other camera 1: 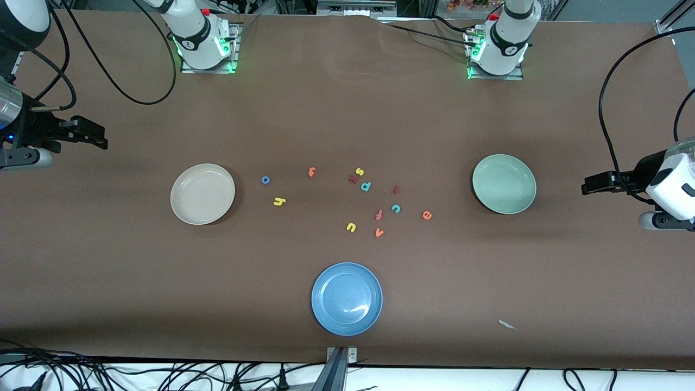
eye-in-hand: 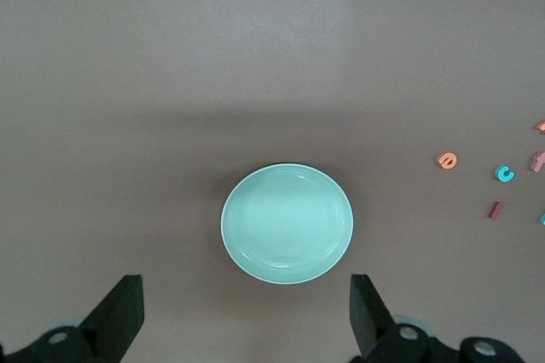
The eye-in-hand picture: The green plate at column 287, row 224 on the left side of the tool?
no
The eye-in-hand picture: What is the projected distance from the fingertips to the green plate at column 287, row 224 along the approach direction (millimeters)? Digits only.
373
